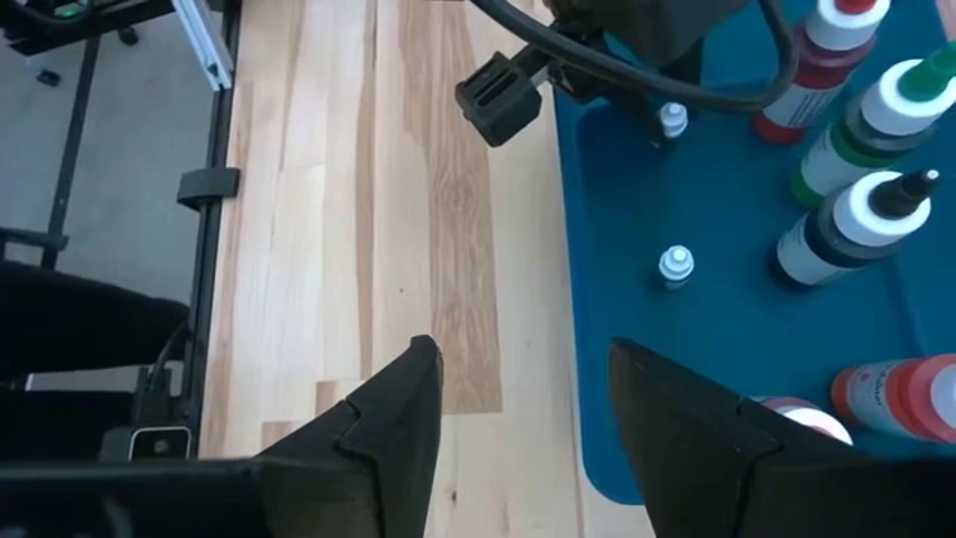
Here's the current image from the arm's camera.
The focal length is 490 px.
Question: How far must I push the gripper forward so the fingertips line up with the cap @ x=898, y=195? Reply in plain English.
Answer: The along-axis distance from the fingertips to the cap @ x=898, y=195 works out to 7.9 centimeters.

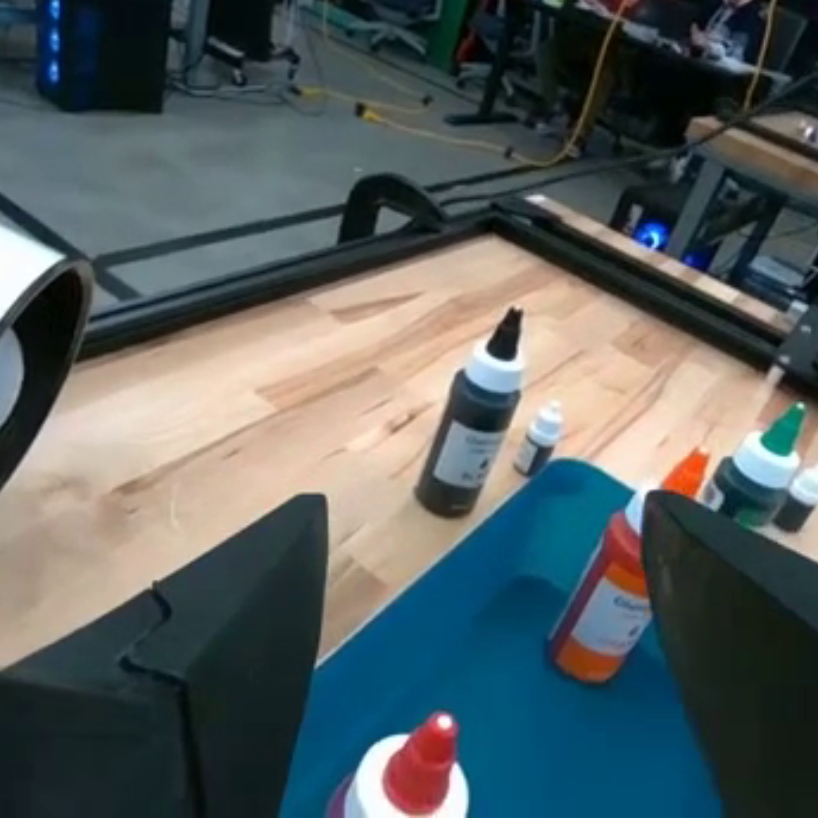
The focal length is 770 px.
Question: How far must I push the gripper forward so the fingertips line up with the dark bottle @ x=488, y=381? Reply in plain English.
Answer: The along-axis distance from the fingertips to the dark bottle @ x=488, y=381 works out to 25.5 centimeters.

